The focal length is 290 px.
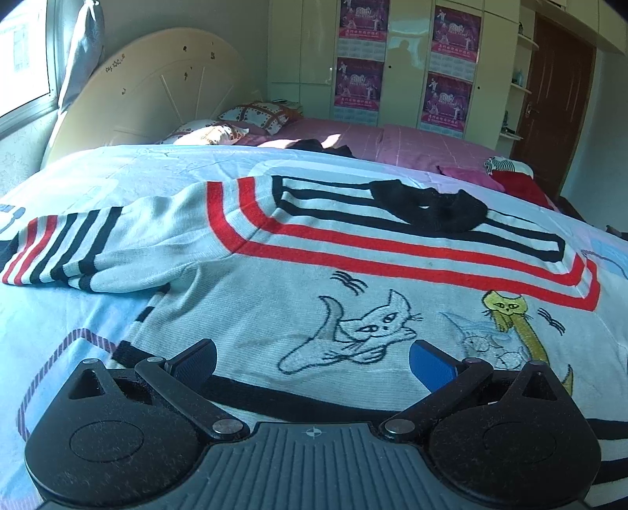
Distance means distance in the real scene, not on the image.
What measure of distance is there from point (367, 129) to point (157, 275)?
72.16 inches

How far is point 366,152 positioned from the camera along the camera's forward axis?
1351 millimetres

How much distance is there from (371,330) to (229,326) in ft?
0.310

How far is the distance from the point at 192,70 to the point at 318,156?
4.393 ft

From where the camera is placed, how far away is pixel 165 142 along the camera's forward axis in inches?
40.28

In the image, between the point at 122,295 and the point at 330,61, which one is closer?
the point at 122,295

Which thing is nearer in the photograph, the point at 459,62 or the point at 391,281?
the point at 391,281

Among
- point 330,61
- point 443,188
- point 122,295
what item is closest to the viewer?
point 122,295

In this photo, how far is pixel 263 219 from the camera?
288 millimetres

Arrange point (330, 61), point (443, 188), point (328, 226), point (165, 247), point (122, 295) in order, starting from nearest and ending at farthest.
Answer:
point (122, 295), point (165, 247), point (328, 226), point (443, 188), point (330, 61)

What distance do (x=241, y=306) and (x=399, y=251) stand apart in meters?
0.150

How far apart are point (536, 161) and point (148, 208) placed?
137.66 inches

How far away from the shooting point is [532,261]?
0.266 meters

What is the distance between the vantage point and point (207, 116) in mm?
1465

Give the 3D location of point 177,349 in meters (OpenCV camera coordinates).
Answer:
(-0.089, 0.049, 0.171)

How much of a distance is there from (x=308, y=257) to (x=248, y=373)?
117 mm

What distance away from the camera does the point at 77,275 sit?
0.690ft

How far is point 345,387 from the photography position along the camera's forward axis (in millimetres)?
161

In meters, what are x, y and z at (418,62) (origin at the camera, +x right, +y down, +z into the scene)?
(0.823, -1.679, 1.816)

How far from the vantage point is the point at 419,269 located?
24.6 cm

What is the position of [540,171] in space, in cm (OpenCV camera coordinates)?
(248.7, -111.9, 242.0)

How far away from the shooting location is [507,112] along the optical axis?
2.145m
